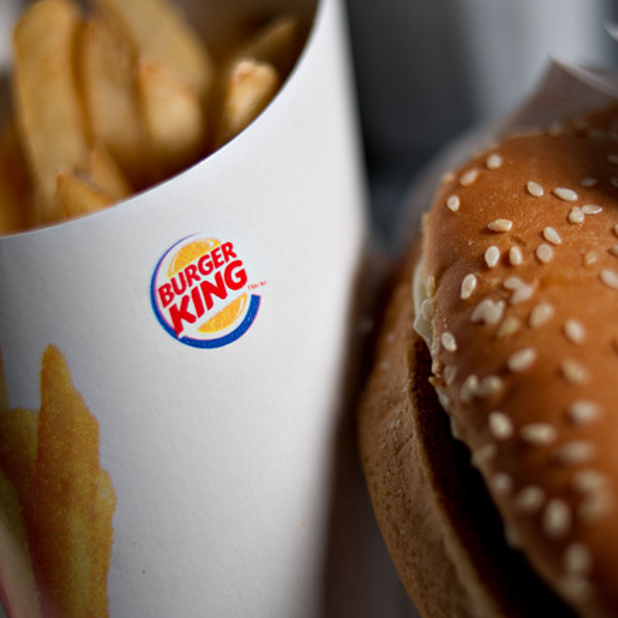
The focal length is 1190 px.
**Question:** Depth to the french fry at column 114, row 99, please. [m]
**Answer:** 0.224 meters

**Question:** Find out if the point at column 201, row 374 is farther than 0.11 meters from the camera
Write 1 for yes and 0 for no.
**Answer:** 1

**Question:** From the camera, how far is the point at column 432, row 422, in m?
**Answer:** 0.205 meters

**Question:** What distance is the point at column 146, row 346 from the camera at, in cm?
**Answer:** 19.0 centimeters

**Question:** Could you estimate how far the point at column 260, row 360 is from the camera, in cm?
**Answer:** 20.3 centimeters

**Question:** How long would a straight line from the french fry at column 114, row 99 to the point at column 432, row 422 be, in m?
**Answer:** 0.085 meters

